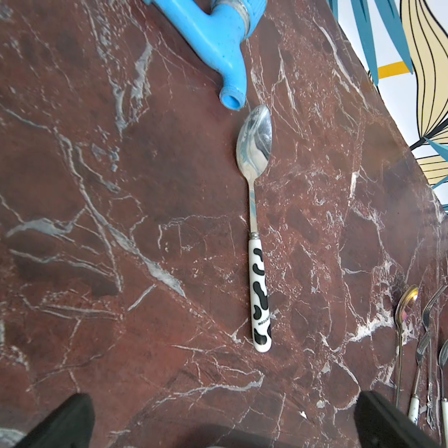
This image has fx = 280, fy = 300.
1. Gripper pointing at the cow-patterned spoon at x=257, y=257 with under 0.7 inches of offset from its axis?
no
2. Does the TCP fall short of the cow-patterned spoon at x=257, y=257 after 10 inches along its heading?
no
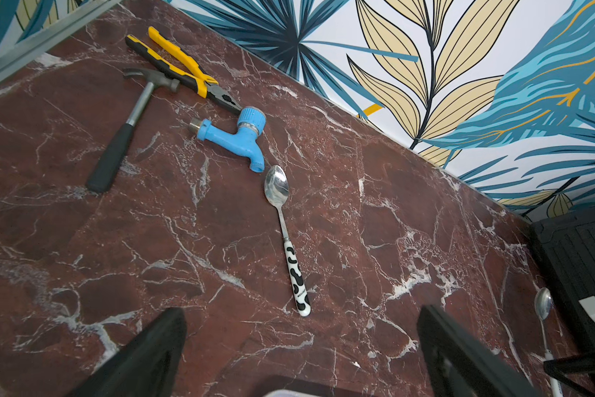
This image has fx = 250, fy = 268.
3. Does the TCP fall short of the spotted spoon at x=285, y=224 after 20 inches along its heading?
no
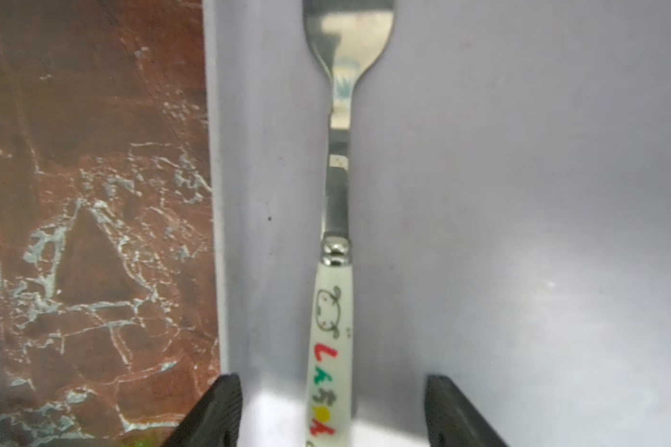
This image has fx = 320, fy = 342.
4. Does the TCP fall short of the fork at x=335, y=196 after 0.31 inches along its heading?
yes
